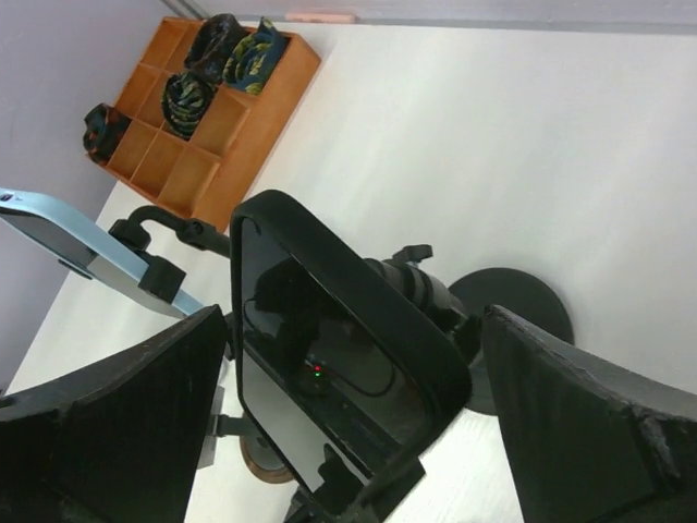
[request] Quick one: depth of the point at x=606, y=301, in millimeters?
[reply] I'd estimate 329 millimeters.
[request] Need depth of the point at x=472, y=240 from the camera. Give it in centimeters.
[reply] Depth: 39.9 centimeters.
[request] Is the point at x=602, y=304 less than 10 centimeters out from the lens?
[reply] No
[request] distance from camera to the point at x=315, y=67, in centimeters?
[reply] Estimated at 57.6 centimeters.
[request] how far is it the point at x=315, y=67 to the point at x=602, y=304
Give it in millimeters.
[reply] Just about 426 millimeters.
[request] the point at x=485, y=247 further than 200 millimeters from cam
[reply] Yes
